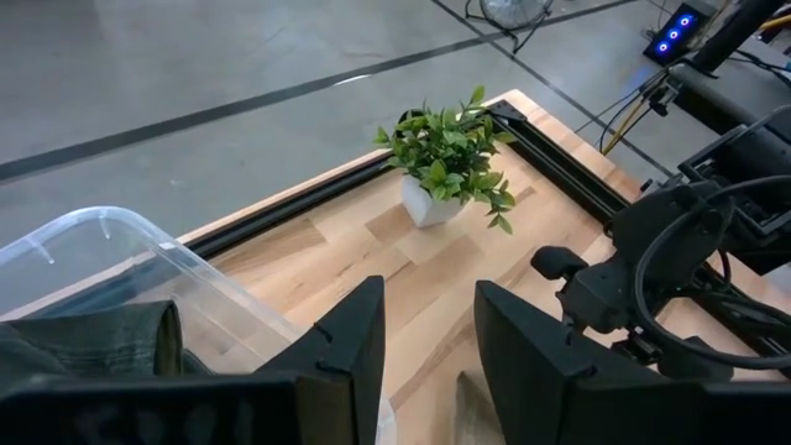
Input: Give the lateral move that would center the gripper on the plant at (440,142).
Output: 3.5 cm right
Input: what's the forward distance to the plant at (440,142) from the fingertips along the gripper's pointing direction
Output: Approximately 35.5 cm
